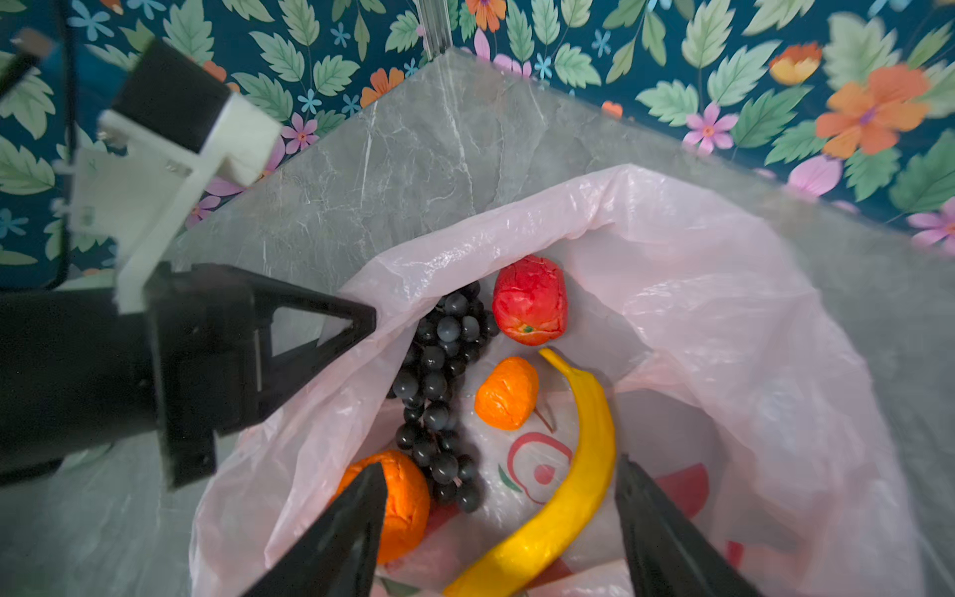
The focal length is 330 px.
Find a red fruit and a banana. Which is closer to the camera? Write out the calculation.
Red fruit: at (530, 300), depth ~ 26.0 cm
Banana: at (583, 465), depth ~ 23.5 cm
Depths: 23.5 < 26.0
Answer: banana
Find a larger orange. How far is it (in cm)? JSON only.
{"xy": [398, 496], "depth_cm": 21.4}
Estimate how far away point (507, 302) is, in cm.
26.4
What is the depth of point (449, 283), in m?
0.211
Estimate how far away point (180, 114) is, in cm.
12.0
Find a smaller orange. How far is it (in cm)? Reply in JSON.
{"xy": [506, 393], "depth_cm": 24.1}
